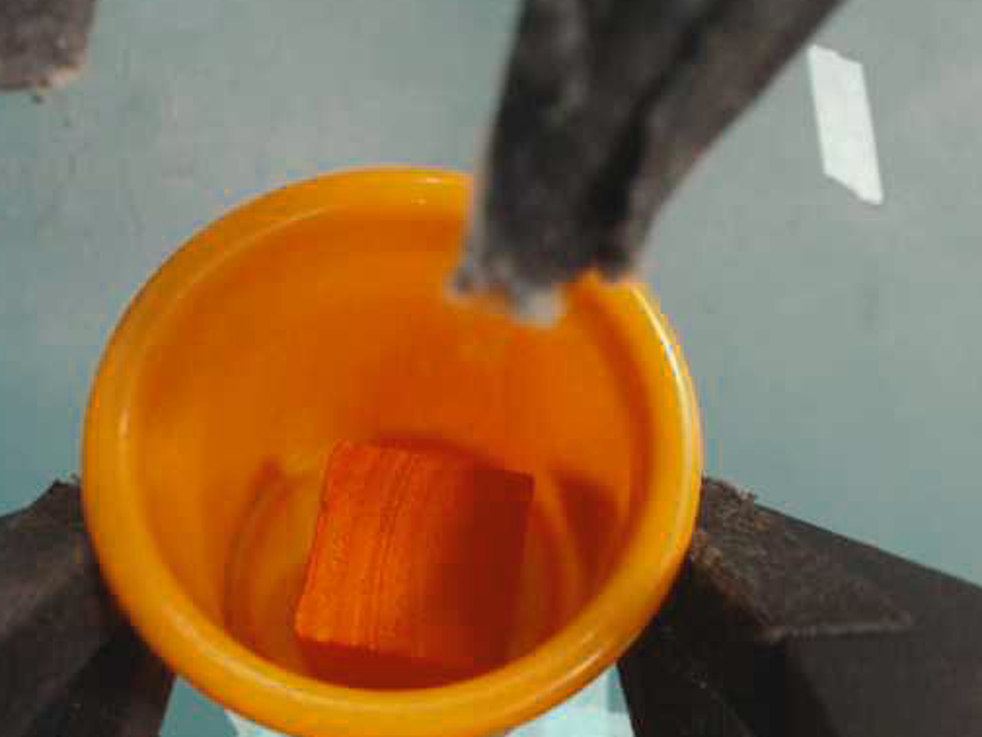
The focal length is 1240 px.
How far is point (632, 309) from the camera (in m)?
0.119
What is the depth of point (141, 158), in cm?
28.4
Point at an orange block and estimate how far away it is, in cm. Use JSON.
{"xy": [412, 558], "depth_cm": 13.5}
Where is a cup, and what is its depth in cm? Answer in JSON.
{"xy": [207, 383], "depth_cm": 13.0}
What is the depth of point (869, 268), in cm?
26.2
